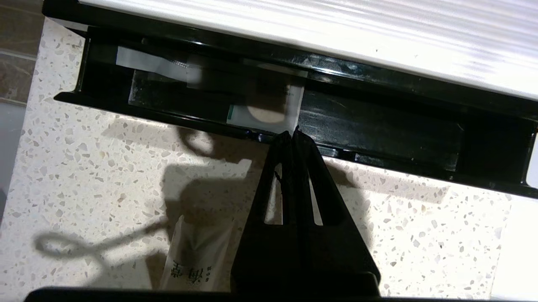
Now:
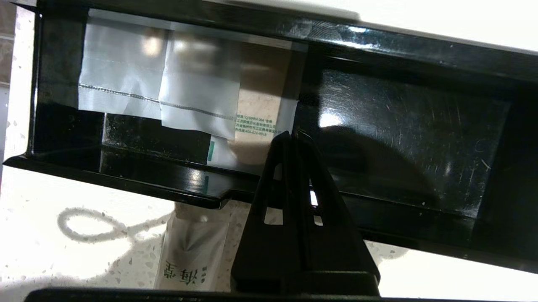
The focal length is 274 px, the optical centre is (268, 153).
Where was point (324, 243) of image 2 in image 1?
on the gripper
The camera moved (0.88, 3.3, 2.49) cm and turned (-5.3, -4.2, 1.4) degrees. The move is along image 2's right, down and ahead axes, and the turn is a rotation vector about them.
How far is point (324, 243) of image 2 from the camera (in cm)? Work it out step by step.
Match in image 1: it moves with the camera, so can't triangulate
Depth ≈ 7.5 cm
